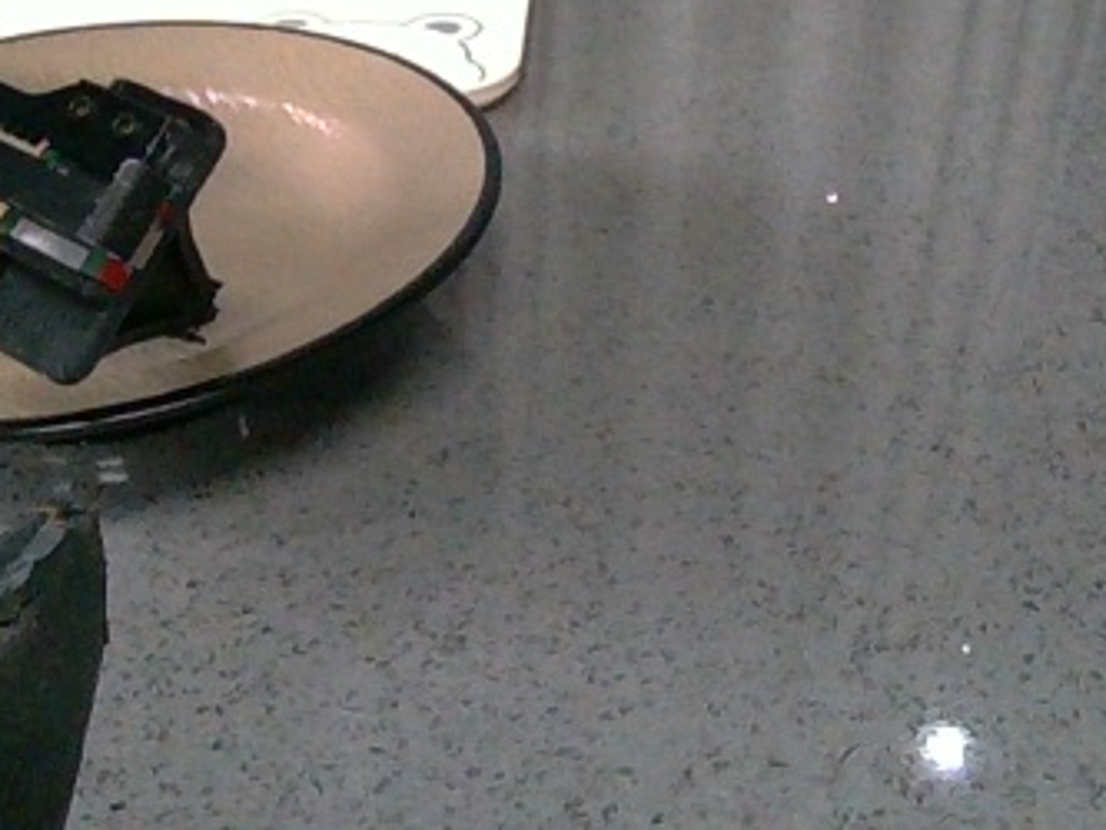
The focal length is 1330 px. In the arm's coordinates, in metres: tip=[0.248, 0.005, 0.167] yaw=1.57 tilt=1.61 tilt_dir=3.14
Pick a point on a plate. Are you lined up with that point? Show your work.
Plate: pixel (406, 270)
Where the gripper would land if it went straight down: below the picture
Offset right in the picture ≈ -0.034 m
Offset up in the picture ≈ 0.208 m
Picture right, in the arm's axes = (cos(yaw), sin(yaw)) = (cos(1.57), sin(1.57)) = (0.001, 1.000)
Picture up, in the arm's axes = (-sin(yaw), cos(yaw)) = (-1.000, 0.001)
Move = offset right × picture right + offset up × picture up = -0.034 × (0.001, 1.000) + 0.208 × (-1.000, 0.001) = (-0.208, -0.034) m
Target = tip + move = (0.248, 0.005) + (-0.208, -0.034) = (0.040, -0.029) m
Length of the move = √((-0.208)² + (-0.034)²) = 0.211 m
Lined up (within 0.02 m)? 0.211 ≥ 0.02, so no
